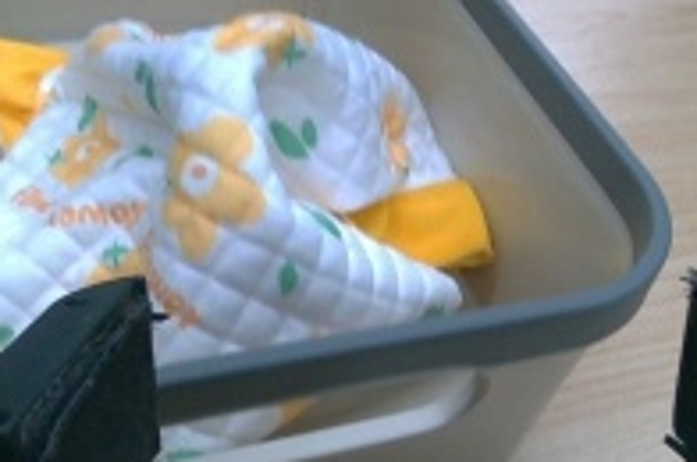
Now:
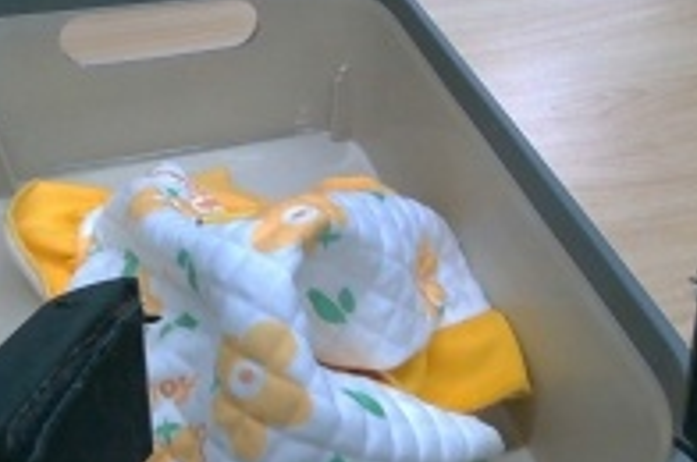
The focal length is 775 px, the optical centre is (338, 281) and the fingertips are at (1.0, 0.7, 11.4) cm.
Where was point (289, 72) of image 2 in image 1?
out of view
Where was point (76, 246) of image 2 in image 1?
[34, 100]
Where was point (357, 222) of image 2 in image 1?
[324, 45]
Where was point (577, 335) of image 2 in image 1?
[543, 189]
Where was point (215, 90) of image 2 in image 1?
out of view
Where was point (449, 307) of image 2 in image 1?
[415, 171]
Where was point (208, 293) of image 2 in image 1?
[164, 100]
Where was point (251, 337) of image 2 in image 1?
[206, 132]
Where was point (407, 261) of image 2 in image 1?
[373, 101]
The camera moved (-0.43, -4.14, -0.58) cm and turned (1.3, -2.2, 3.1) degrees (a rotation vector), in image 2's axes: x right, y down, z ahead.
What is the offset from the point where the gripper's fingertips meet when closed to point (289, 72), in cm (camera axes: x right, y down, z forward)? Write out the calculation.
In image 1: out of view, so can't triangulate
Depth by eye ~ 35.8 cm
Right of the camera = (x - centre x) * depth / focal length = (289 - 338) * 35.8 / 775 = -2.3 cm
Down from the camera = (y - centre y) * depth / focal length = (72 - 281) * 35.8 / 775 = -9.7 cm
Offset = (right, down, depth) - fingertips = (-2.3, -9.7, 35.8) - (1.0, 0.7, 11.4) = (-3.3, -10.4, 24.4) cm
If I closed now, would that point be between the fingertips? no
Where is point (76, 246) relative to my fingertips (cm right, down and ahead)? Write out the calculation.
In image 1: (34, 100)
Lens distortion: small
Without the rotation = (34, 100) rotated by (-1.3, 2.2, -3.1) degrees = (61, 136)
Disparity in y = 136 - 246 = -110 px
Pixels from centre = 136 - 281 = -145 px
Depth = (focal length * move down - pixels from centre * move ahead) / disparity = (775 * (-4.14) - (-145) * (-0.58)) / (-110) = (-3208.5 - 84.1) / (-110) = -3292.6 / (-110) = 29.9 cm
Right of the camera = (x - centre x) * depth / focal length = (76 - 338) * 29.9 / 775 = -10.1 cm
Down from the camera = (y - centre y) * depth / focal length = (246 - 281) * 29.9 / 775 = -1.4 cm
Offset = (right, down, depth) - fingertips = (-10.1, -1.4, 29.9) - (1.0, 0.7, 11.4) = (-11.1, -2.1, 18.5) cm
If I closed now, would that point be between the fingertips? no
